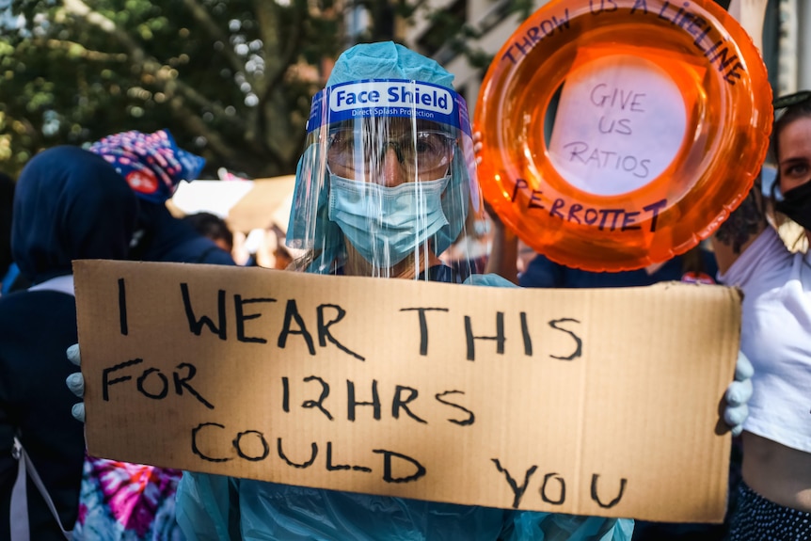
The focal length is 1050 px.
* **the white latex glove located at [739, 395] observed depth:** 1.09 meters
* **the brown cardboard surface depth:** 1.16 meters
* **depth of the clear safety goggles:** 1.32 meters
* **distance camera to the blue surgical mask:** 1.30 meters
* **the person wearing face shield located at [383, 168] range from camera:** 1.31 meters
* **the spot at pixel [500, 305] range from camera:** 1.14 meters
